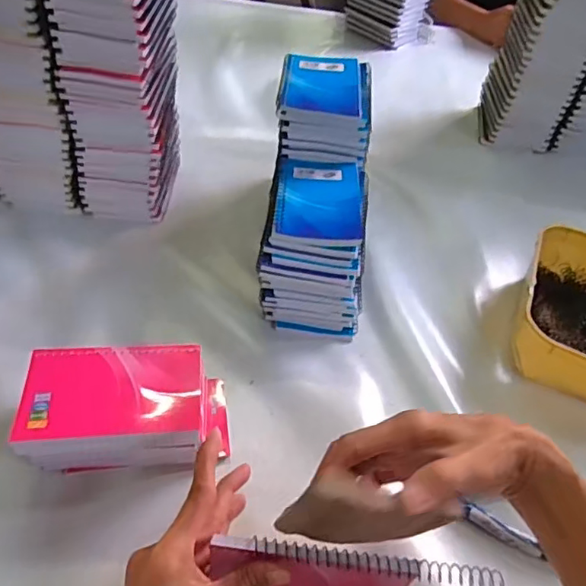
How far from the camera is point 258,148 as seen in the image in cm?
82.6

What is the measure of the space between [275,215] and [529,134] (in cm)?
54.7

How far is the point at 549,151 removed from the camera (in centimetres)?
89.6

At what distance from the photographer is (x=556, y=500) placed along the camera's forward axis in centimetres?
33.4

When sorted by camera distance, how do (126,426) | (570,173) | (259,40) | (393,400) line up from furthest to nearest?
(259,40) > (570,173) > (393,400) > (126,426)

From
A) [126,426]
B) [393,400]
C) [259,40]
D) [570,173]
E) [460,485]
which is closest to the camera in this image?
[460,485]

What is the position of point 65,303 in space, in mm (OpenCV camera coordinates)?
(-240, 11, 579)

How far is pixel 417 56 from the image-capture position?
1077 mm

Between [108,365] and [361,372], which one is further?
[361,372]

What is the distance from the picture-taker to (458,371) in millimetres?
537

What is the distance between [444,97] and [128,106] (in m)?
0.615

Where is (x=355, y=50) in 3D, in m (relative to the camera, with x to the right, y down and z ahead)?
(0.127, -0.498, 1.128)

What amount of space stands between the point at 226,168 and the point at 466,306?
0.391 meters

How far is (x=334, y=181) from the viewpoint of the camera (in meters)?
0.566

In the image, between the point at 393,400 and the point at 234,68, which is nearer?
the point at 393,400

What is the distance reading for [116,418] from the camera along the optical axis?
1.318 ft

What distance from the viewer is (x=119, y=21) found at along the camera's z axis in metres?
0.506

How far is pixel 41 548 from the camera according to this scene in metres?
0.401

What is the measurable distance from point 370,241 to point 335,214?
0.533 ft

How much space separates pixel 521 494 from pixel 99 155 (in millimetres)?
528

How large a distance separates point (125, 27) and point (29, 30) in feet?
0.314

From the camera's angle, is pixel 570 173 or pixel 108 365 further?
pixel 570 173

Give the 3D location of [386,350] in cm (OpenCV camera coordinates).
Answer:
(9.6, 5.9, 56.0)
